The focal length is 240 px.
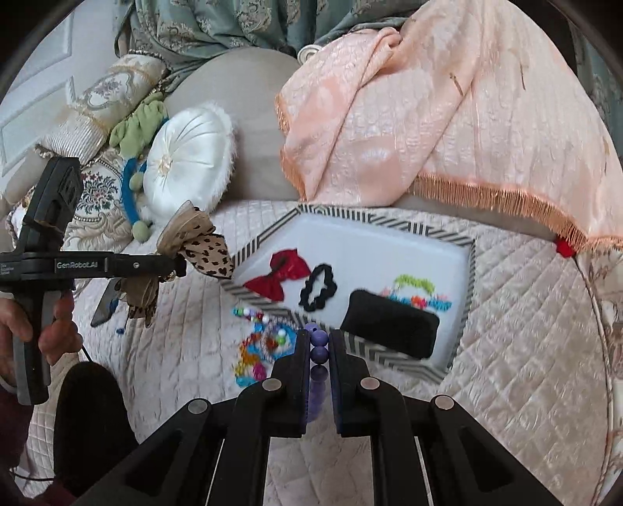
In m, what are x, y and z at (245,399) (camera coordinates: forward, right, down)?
(0.070, -0.023, 0.040)

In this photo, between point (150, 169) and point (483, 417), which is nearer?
point (483, 417)

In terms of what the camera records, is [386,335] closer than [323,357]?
No

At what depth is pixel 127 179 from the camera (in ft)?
1.95

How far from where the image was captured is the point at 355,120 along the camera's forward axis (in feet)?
1.36

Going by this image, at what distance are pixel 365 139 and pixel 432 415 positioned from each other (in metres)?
0.48

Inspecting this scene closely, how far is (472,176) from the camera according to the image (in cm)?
34.0

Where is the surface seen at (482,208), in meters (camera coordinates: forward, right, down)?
(0.380, 0.336, -0.136)

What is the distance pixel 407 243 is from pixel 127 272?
37.7 cm

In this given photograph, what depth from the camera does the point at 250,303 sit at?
0.32m

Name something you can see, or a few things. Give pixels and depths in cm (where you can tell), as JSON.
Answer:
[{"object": "shiny red bow", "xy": [278, 278], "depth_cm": 34.2}, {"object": "black padded oblong pouch", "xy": [391, 329], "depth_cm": 22.7}, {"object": "small black scrunchie", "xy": [317, 288], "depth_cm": 32.8}, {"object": "quilted cream bed cover", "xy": [526, 350]}]

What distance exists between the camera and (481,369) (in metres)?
0.20

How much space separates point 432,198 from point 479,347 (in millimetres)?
308

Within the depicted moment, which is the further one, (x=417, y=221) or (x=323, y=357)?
(x=417, y=221)

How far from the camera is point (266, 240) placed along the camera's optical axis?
411mm

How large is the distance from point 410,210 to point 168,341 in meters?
0.51

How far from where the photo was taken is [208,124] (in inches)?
19.68

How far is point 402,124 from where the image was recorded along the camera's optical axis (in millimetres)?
362
